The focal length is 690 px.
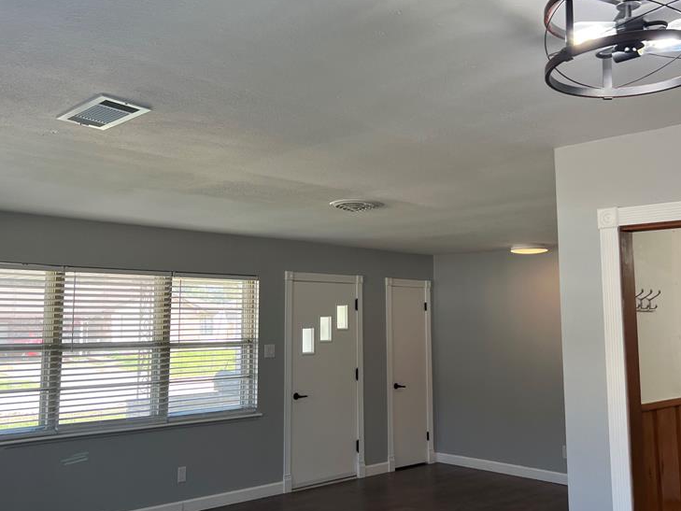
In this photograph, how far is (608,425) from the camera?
9.95 ft

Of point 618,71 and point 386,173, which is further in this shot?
point 386,173

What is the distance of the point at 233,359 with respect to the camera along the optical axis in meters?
6.32

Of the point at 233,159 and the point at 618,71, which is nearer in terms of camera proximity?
the point at 618,71

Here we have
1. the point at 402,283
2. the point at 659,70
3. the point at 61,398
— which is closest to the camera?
the point at 659,70

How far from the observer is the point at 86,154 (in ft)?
11.0

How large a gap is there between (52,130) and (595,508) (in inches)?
113

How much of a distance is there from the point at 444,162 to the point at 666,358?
1634mm

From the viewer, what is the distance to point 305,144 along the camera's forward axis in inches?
125

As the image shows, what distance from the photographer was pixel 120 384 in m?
5.55

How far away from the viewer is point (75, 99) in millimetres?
2571

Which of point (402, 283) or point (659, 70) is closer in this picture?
point (659, 70)

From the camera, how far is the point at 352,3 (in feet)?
5.98

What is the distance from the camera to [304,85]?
243cm

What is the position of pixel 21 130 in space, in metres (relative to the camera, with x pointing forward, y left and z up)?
(2.95, 1.36, 0.54)

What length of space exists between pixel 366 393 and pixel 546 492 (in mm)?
1991

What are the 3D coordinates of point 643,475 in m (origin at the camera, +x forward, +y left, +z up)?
(3.06, -1.33, -0.97)

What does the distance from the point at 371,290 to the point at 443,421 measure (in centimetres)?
180

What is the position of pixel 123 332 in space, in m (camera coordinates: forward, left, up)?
(5.60, 1.74, -0.61)

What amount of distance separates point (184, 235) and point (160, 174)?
229 cm

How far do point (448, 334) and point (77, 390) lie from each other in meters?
4.24

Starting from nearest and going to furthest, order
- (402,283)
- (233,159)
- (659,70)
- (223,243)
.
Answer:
(659,70), (233,159), (223,243), (402,283)

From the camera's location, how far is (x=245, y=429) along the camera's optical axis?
249 inches
